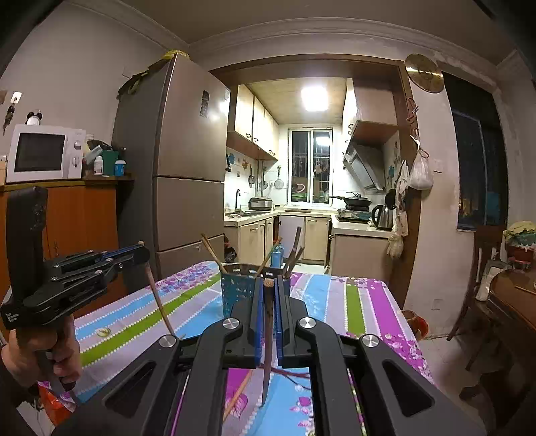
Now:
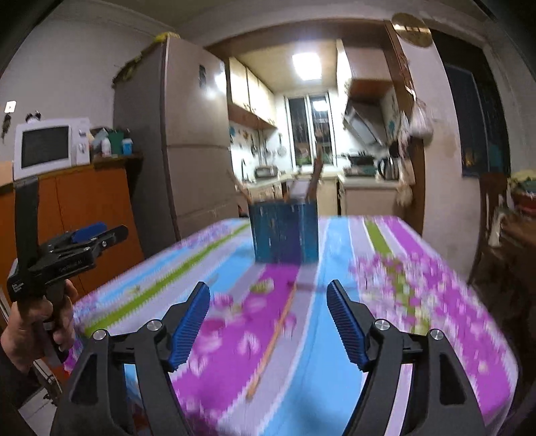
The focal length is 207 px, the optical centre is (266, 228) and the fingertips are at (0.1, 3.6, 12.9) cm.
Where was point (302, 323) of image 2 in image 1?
[251, 409]
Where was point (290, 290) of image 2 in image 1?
[249, 367]
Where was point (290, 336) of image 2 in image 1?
[237, 418]
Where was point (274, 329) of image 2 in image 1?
[225, 407]
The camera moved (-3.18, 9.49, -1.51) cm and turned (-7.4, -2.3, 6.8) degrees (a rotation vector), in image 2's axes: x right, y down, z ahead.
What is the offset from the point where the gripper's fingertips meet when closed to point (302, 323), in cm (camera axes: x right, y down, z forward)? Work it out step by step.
Match in image 1: (251, 409)
Lens distortion: too large to triangulate
Estimated depth: about 26.0 cm
Right of the camera: about 4.9 cm
Down from the camera: about 13.0 cm
From the fingertips = (right, down, depth) - fingertips = (4.9, 13.0, 26.0) - (0.1, 3.6, 12.9) = (4.8, 9.4, 13.1) cm
Between the fingers? no
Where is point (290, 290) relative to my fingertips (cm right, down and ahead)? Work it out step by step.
Match in image 1: (249, 367)
Lens distortion: too large to triangulate
Estimated depth: about 34.5 cm
Right of the camera: about 4.1 cm
Down from the camera: about 10.6 cm
From the fingertips = (right, down, depth) - fingertips = (4.1, 10.6, 34.5) - (0.1, 3.6, 12.9) = (4.0, 7.0, 21.6) cm
Between the fingers? no
